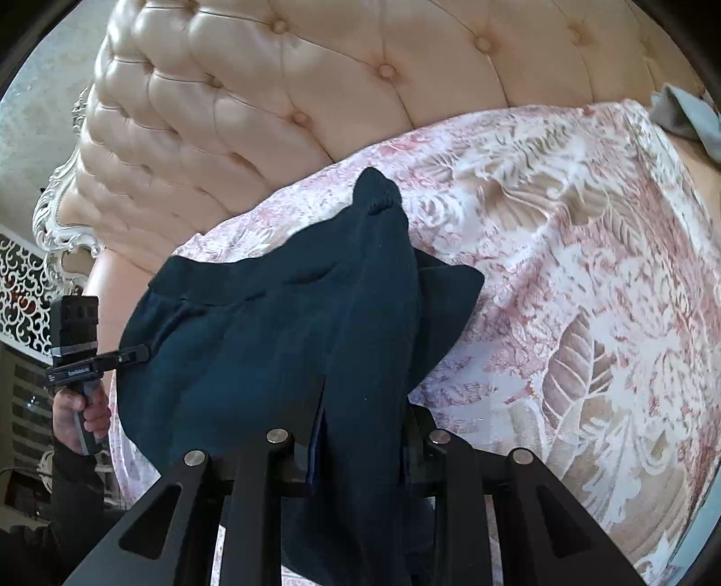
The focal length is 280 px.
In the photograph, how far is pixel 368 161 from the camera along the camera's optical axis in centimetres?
27.4

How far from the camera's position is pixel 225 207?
0.476m

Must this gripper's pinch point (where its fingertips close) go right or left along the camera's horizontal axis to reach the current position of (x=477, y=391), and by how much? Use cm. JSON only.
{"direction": "right", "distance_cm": 5.6}

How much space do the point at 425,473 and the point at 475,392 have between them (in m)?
0.067

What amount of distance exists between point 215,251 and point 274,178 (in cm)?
15.4

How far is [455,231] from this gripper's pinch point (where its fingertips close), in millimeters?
111

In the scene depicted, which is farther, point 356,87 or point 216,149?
point 216,149

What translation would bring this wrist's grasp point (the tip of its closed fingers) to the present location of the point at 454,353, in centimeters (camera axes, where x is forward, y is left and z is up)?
(0.6, -4.7, 1.4)

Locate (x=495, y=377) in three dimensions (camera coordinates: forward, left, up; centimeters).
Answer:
(11.9, -6.6, -3.3)

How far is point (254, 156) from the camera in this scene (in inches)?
14.54

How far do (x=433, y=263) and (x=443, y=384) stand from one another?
0.067m

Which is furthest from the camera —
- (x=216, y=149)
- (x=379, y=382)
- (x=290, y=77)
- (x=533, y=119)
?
(x=216, y=149)

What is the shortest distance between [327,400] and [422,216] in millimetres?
144

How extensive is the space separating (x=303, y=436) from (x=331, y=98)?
0.376 meters

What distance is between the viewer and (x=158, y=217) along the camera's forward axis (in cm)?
50.2

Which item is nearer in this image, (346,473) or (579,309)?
(346,473)

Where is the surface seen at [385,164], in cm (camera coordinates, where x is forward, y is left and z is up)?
(25.2, -2.7, 14.6)

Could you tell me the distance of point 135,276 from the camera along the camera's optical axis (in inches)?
26.12

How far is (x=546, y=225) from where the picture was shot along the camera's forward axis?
0.134m

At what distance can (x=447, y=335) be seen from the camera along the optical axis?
13.0cm

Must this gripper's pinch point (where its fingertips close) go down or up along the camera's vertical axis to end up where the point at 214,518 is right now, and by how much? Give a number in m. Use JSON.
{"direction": "down", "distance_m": 0.021}

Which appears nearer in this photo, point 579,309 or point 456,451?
point 456,451

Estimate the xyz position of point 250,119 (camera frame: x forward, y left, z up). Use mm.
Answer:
(309, 155, 274)

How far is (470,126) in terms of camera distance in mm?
224

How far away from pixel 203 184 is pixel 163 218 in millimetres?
188

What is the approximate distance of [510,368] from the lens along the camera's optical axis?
0.117m

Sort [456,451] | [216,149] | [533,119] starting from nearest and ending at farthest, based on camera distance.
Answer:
1. [456,451]
2. [533,119]
3. [216,149]
